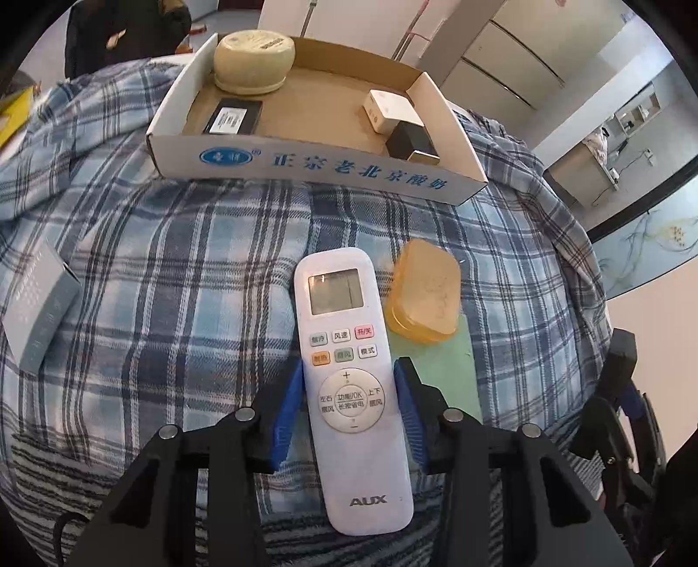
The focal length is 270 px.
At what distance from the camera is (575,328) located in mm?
234

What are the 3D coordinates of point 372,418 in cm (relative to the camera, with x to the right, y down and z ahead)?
(1.0, 5.2, 10.5)

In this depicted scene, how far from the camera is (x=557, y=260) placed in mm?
262

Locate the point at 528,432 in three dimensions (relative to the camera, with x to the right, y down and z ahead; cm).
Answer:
(5.6, 4.3, 6.1)

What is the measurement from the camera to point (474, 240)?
20.9 cm

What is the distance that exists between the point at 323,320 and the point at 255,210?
0.073m

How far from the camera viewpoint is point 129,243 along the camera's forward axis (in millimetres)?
112

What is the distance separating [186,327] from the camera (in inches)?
4.44

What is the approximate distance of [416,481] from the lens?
0.401 ft

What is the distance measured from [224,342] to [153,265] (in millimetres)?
59

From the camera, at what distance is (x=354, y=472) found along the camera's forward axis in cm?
9.9

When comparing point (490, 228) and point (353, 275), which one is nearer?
point (353, 275)

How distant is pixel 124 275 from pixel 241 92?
17.5cm

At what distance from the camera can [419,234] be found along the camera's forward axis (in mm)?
185

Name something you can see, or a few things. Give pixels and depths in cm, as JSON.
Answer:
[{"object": "white remote", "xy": [351, 393], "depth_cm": 10.8}, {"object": "plaid cloth", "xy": [175, 262], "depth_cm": 12.0}, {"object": "orange soap box", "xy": [423, 297], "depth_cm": 14.0}]

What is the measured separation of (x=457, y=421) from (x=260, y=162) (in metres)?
0.158

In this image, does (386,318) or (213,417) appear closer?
(213,417)

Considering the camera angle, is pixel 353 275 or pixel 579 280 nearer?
pixel 353 275
